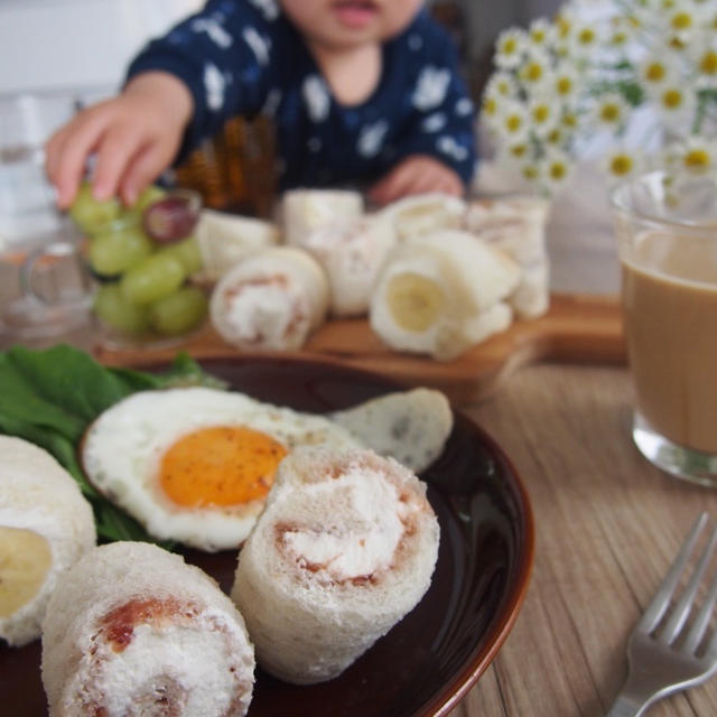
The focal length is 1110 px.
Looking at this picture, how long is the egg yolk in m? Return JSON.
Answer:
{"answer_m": 0.046}
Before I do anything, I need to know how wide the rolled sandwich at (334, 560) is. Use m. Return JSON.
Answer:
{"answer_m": 0.052}
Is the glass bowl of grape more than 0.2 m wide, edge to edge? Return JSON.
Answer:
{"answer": false}
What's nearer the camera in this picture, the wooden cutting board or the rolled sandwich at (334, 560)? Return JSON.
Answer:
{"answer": "rolled sandwich"}
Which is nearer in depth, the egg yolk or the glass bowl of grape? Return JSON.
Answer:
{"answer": "egg yolk"}
